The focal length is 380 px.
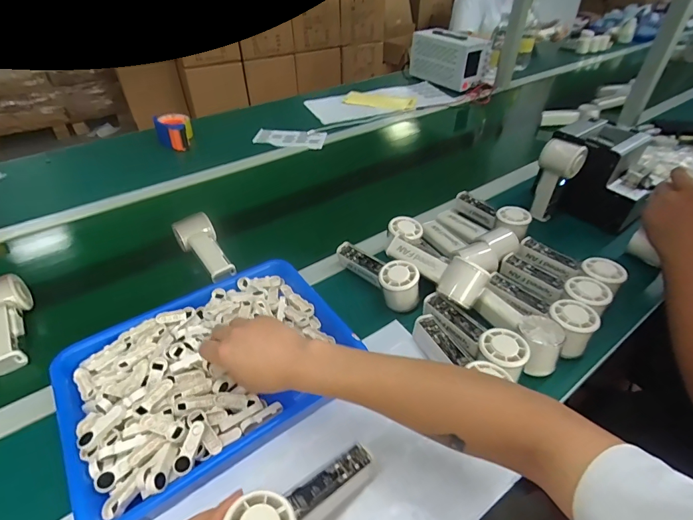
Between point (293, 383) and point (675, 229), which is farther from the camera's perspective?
point (675, 229)

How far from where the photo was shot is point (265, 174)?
36.87 inches

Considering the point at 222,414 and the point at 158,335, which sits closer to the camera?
the point at 222,414

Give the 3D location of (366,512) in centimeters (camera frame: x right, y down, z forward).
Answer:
(2.0, 25.0, 37.4)

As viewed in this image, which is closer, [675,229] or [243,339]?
[243,339]

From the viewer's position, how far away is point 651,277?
2.085 feet

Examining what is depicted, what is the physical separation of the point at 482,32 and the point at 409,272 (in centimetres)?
170.1

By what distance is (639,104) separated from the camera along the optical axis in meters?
1.08

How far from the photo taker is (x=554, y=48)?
1733 millimetres

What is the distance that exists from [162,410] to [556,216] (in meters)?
0.75

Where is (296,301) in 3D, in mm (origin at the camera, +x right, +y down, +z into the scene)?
(-74, 61, 559)

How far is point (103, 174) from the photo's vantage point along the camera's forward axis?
3.203ft

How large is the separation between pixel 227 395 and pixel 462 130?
1371mm

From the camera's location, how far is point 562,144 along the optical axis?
0.66 m

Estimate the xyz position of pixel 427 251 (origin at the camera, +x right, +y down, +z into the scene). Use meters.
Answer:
(0.121, -0.012, 0.567)

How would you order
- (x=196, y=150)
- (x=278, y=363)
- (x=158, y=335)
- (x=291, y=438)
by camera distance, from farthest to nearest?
1. (x=196, y=150)
2. (x=158, y=335)
3. (x=291, y=438)
4. (x=278, y=363)

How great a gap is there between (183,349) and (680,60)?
2096 mm

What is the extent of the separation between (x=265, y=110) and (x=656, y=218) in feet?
3.33

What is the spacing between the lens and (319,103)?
4.089 ft

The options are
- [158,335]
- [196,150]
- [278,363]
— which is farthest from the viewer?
[196,150]

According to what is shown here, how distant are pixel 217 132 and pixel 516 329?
0.93 meters

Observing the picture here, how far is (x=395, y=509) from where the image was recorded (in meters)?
0.38

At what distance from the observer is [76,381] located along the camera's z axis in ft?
1.53
